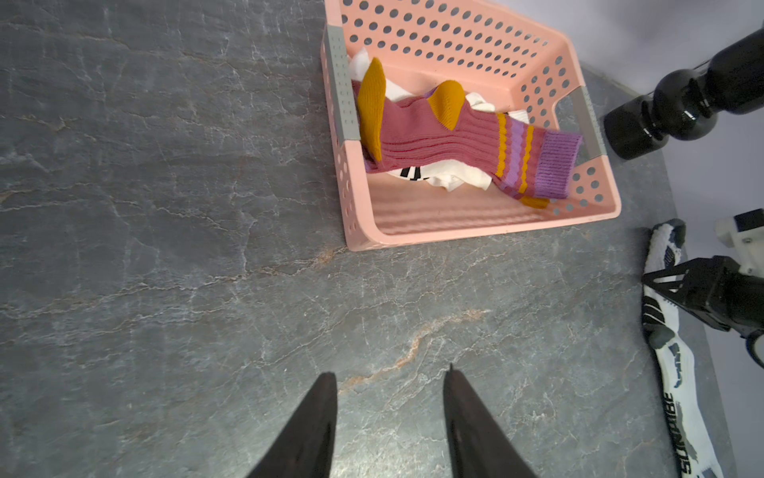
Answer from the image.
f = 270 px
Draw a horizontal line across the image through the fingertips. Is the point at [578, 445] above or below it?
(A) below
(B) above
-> A
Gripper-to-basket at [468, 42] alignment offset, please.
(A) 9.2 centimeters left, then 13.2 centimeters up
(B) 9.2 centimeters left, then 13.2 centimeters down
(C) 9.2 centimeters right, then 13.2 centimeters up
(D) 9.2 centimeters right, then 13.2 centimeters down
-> C
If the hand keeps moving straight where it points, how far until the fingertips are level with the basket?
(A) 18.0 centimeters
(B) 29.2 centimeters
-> B
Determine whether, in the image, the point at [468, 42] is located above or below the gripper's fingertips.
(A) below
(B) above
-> B
